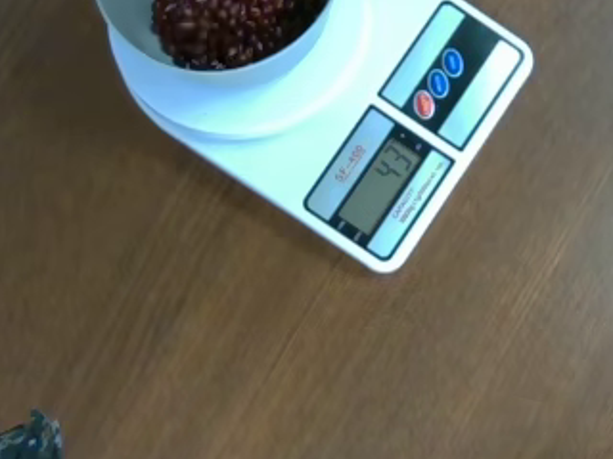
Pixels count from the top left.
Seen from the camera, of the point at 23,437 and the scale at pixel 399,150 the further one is the scale at pixel 399,150.
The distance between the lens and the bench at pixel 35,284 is 372 mm.
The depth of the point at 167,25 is 334 mm.
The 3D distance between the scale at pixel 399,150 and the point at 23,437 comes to 273 mm.
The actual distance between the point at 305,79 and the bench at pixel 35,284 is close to 195 mm.
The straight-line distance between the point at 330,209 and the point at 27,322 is 186 mm.
